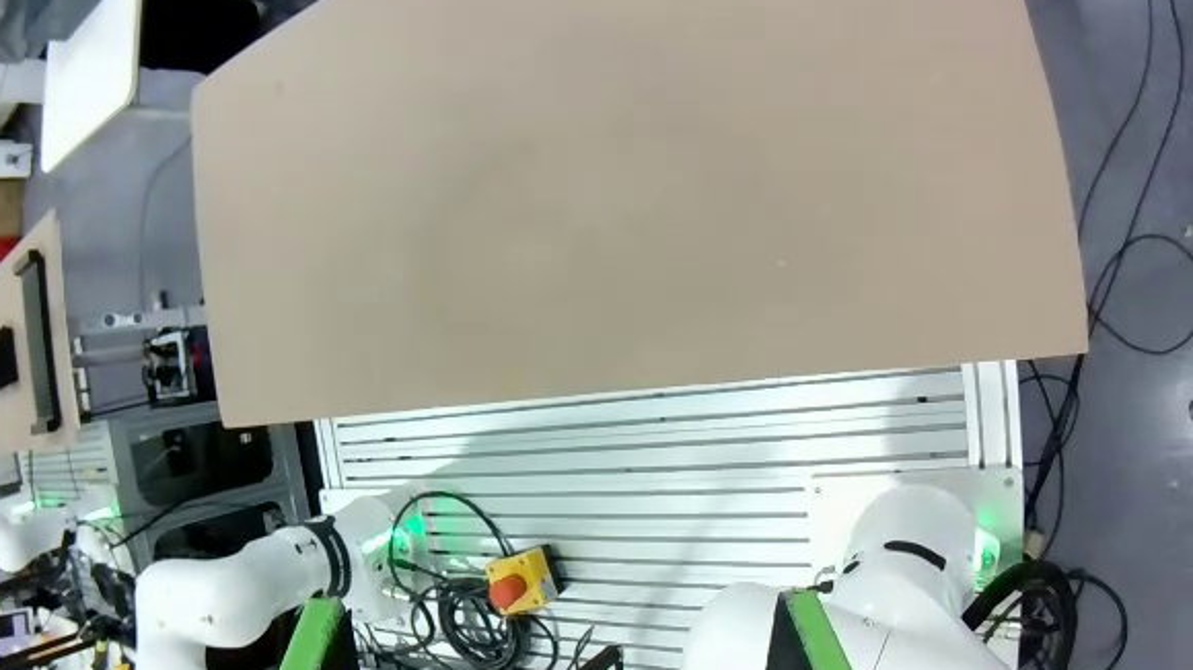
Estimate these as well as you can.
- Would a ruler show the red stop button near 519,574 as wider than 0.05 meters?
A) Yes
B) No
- A) Yes
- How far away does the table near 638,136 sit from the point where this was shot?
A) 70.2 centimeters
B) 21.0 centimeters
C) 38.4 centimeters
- A) 70.2 centimeters
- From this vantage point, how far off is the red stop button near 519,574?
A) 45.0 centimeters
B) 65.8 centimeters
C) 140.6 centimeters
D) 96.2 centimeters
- D) 96.2 centimeters
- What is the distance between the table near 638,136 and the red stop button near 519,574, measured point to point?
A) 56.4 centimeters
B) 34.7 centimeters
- A) 56.4 centimeters
